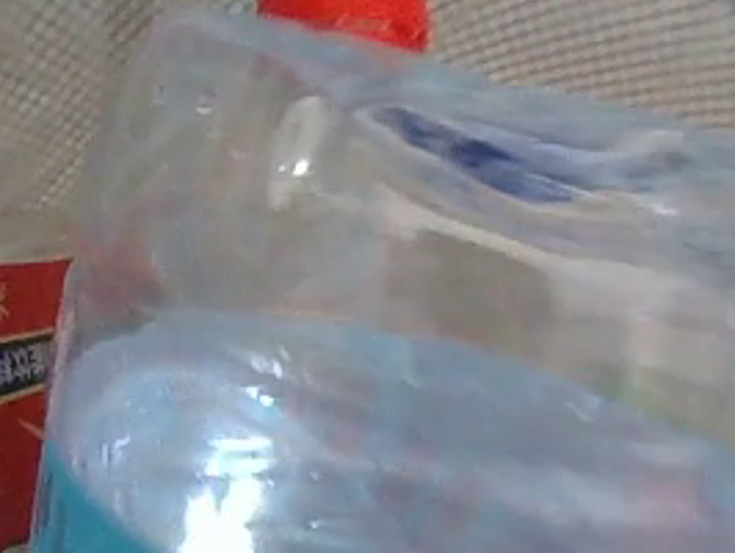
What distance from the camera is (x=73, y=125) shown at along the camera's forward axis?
8.18 inches

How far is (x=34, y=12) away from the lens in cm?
18.1

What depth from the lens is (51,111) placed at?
7.95 inches

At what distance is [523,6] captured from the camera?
0.668ft

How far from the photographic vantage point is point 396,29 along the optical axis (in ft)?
0.596

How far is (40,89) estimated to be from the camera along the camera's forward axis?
0.196 meters
